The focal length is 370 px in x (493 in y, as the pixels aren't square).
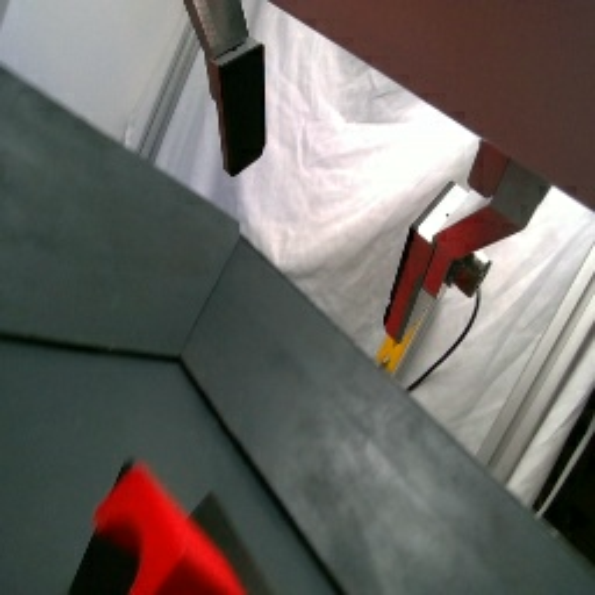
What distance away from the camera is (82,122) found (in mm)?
432

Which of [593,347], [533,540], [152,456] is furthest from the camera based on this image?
[593,347]

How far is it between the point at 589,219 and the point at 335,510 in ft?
1.52

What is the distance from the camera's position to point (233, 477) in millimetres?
404

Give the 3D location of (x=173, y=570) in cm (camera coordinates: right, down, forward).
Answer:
(-4.5, 7.8, 13.9)

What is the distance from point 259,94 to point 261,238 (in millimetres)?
541

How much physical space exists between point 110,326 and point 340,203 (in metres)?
0.41

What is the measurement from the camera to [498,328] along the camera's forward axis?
52.9 centimetres

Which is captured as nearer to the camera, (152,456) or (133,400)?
(152,456)

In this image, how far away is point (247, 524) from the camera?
36.3 cm

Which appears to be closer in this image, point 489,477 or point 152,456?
point 152,456

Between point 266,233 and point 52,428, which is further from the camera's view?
point 266,233

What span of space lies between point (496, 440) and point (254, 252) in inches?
16.79

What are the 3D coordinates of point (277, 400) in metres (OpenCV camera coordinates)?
(-0.017, 0.099, 0.477)

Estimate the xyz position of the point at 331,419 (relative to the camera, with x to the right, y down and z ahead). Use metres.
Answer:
(0.052, 0.114, 0.464)

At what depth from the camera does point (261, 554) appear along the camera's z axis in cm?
34.4

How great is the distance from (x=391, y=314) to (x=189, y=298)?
0.42 m

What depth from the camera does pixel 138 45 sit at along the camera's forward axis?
949 mm

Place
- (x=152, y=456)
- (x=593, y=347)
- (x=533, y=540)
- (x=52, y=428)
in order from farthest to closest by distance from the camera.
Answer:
(x=593, y=347) > (x=533, y=540) > (x=152, y=456) > (x=52, y=428)

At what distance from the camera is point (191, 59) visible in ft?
3.14

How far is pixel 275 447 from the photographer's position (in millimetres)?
440

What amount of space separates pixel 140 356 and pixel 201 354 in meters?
0.08

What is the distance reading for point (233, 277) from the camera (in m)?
0.61
